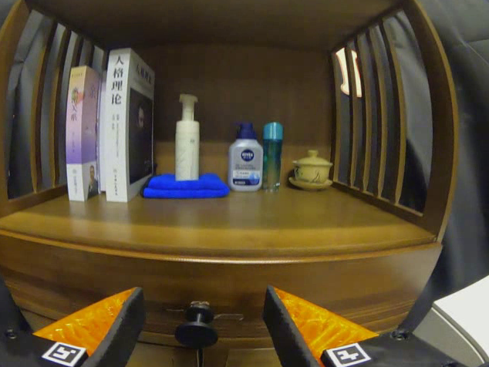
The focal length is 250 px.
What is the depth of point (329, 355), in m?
0.07
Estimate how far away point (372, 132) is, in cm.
35.7
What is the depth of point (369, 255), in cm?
19.0
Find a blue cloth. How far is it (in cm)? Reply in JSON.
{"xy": [207, 187], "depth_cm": 38.3}
